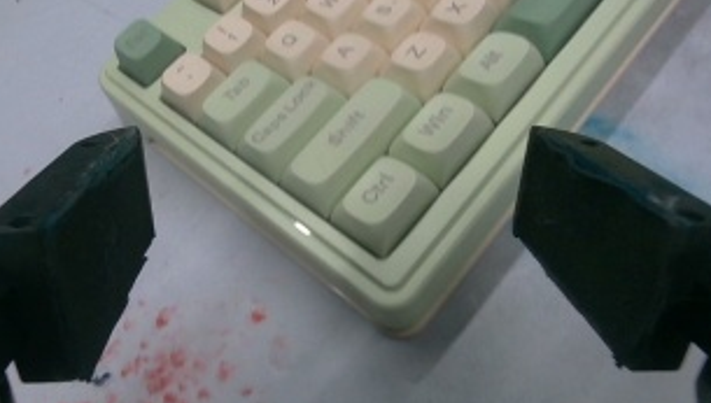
The estimated depth of point x=250, y=334 from the camera is 5.7 inches.
The actual distance between point x=318, y=250 and point x=250, y=334 is close to 1.4 inches.
Point x=318, y=250 is at a depth of 5.0 inches.
Seen from the camera, point x=458, y=3 lies at a depth of 5.8 inches.
